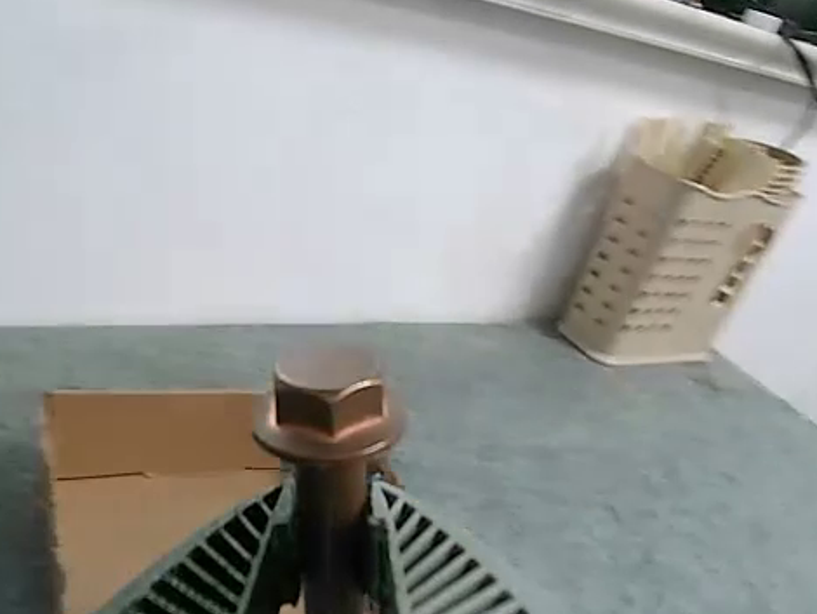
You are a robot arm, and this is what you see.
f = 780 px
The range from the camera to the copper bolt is 0.108 m.
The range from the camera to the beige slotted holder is 0.635 m.
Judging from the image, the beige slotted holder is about 0.219 m long.
